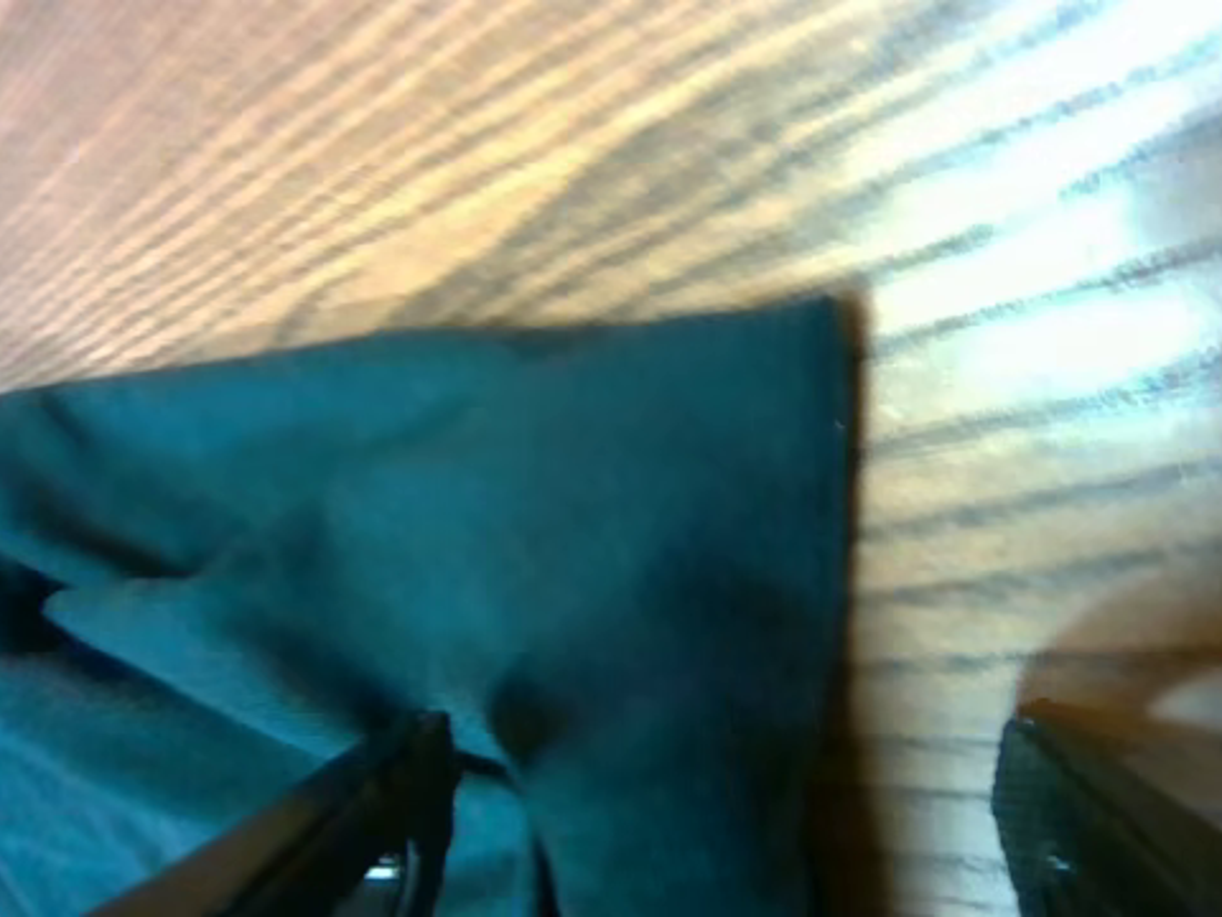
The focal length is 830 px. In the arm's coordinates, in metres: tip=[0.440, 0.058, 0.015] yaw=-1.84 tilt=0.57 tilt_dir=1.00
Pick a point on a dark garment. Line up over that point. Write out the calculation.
Dark garment: at (490, 526)
Going straight down, the gripper lands at: (795, 687)
Error right in the picture ≈ -0.049 m
Error up in the picture ≈ 0.016 m
Picture right, in the arm's axes = (cos(yaw), sin(yaw)) = (cos(-1.84), sin(-1.84)) = (-0.266, -0.964)
Picture up, in the arm's axes = (-sin(yaw), cos(yaw)) = (0.964, -0.266)
Move = error right × picture right + error up × picture up = -0.049 × (-0.266, -0.964) + 0.016 × (0.964, -0.266) = (0.028, 0.043) m
Target = tip + move = (0.440, 0.058) + (0.028, 0.043) = (0.468, 0.101) m
Distance to move = √(0.028² + 0.043²) = 0.051 m
Lined up to begin with (within 0.02 m)? 0.051 ≥ 0.02, so no
